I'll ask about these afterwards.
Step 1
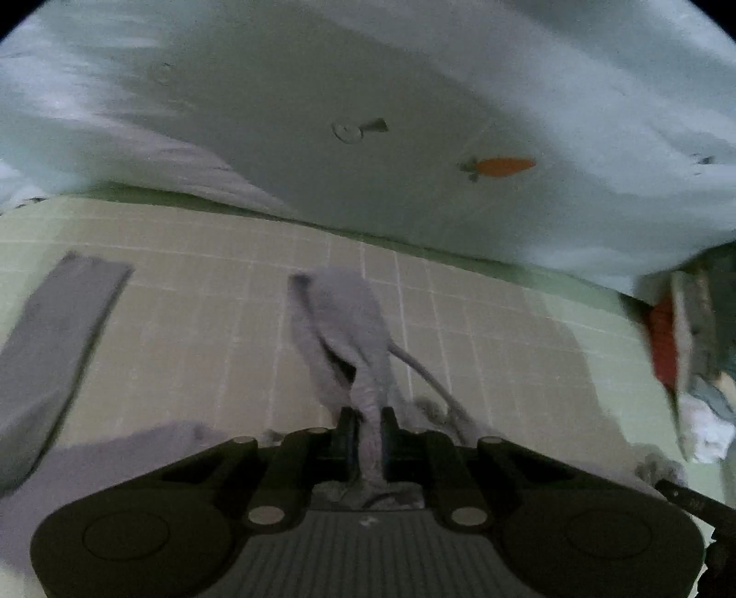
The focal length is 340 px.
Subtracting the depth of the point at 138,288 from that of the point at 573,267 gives 16.9 cm.
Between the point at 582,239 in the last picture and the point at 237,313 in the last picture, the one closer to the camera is the point at 237,313 in the last picture.
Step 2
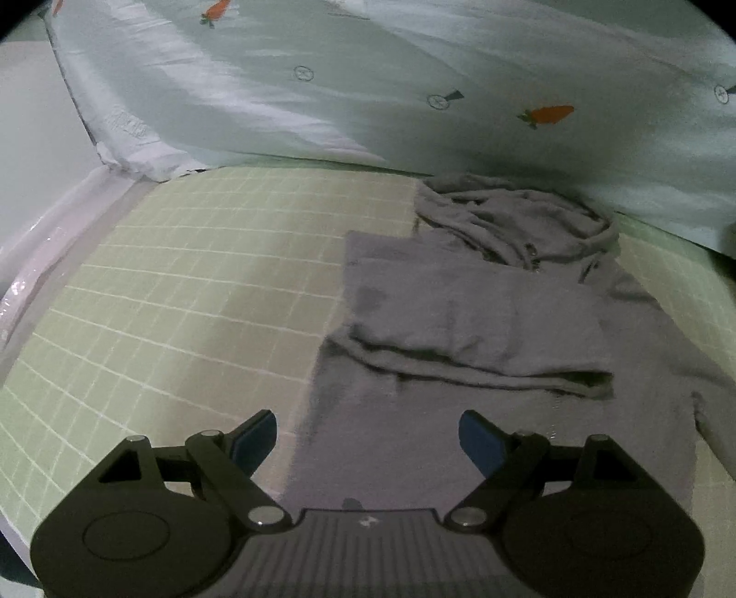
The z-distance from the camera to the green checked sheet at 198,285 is 34.6 cm.
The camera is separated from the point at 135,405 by 25.4 cm.
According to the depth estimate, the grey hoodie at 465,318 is 29.0 cm from the camera.
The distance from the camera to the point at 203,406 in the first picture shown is 20.5 cm.
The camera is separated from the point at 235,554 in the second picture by 4.5 cm.
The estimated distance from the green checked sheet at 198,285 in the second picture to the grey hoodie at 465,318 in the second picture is 28.3 cm.
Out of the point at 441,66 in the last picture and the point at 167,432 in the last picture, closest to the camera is the point at 167,432 in the last picture.
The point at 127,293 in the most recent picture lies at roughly 34.6 cm from the camera.
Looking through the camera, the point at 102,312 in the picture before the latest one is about 20.9 cm away.
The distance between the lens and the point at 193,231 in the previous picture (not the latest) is 28.1 cm.
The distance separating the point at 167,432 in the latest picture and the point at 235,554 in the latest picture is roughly 24.8 cm.
